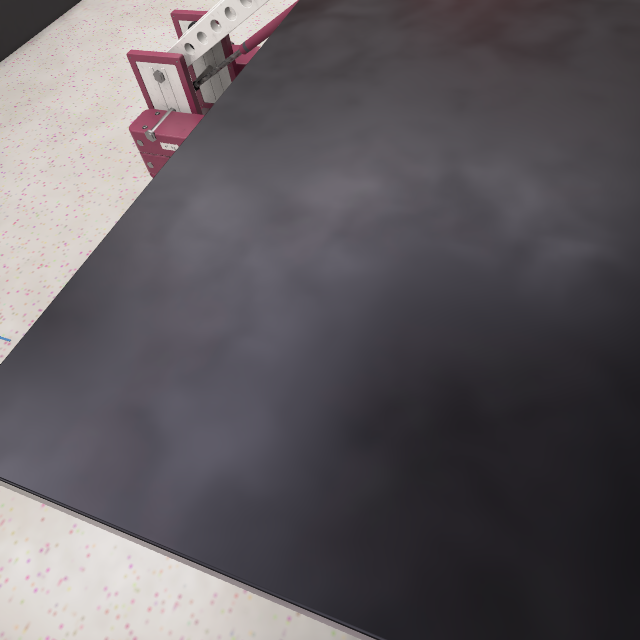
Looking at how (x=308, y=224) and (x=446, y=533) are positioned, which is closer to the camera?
(x=446, y=533)

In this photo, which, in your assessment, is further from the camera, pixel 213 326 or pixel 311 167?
pixel 311 167

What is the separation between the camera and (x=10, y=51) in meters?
2.822

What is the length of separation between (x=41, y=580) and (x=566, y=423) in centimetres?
129.9

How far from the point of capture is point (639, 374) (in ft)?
0.909

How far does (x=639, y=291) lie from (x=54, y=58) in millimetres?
3246

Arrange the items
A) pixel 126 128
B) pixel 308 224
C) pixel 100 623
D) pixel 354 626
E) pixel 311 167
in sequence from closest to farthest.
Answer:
pixel 354 626 → pixel 308 224 → pixel 311 167 → pixel 100 623 → pixel 126 128

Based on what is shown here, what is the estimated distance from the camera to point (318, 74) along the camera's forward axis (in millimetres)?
501

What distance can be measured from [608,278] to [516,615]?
0.207 meters

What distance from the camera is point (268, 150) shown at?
1.431 feet

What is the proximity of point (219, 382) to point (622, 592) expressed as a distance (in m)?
0.225

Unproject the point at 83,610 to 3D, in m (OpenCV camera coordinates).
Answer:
(-0.521, 0.640, 1.112)

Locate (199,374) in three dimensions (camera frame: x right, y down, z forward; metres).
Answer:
(-0.074, 0.033, 0.309)

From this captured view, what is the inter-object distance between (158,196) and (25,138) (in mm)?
2342

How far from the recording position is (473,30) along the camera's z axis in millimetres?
517

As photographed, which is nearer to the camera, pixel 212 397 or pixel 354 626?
pixel 354 626

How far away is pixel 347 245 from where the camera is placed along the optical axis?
1.178 feet

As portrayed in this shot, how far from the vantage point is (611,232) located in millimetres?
339

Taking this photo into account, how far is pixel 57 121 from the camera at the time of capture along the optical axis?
7.700 ft

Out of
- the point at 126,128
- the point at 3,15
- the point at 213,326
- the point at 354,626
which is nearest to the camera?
the point at 354,626

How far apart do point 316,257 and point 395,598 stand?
8.49 inches

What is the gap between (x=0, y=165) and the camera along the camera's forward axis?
2.184 m

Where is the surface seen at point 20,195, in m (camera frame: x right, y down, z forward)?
(-1.210, -0.503, 2.040)
